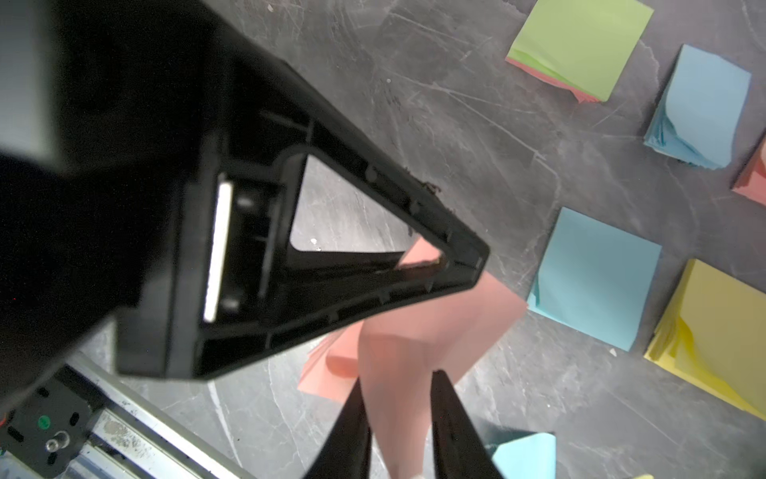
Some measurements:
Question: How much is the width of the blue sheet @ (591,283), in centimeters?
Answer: 7.7

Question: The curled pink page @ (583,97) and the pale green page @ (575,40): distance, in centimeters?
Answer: 3.7

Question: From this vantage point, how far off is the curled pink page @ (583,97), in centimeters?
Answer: 19.4

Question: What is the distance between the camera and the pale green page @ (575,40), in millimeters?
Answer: 192

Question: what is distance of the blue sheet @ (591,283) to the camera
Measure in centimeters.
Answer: 19.6

